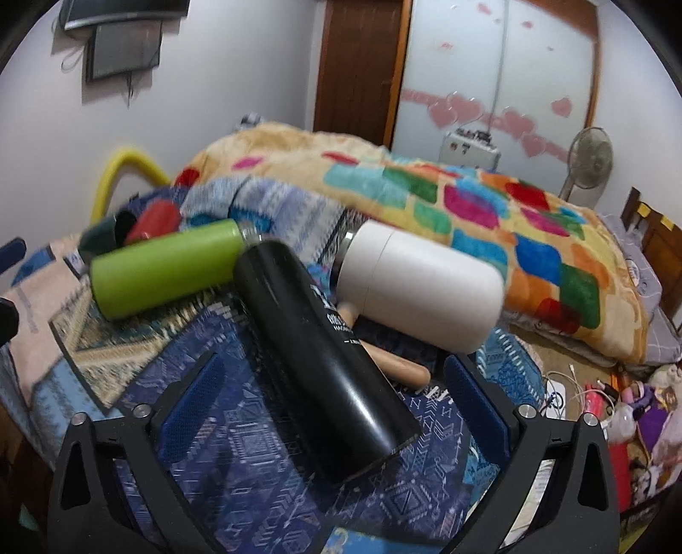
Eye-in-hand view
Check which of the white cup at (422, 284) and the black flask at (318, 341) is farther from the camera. Probably the white cup.
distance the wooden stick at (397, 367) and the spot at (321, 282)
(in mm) 129 mm
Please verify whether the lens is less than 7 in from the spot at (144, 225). No
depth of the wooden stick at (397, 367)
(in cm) Estimated at 19.0 cm.
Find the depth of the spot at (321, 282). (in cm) Roughly 28.4 cm.
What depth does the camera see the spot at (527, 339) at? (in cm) It's roughly 48.7 cm from the lens.
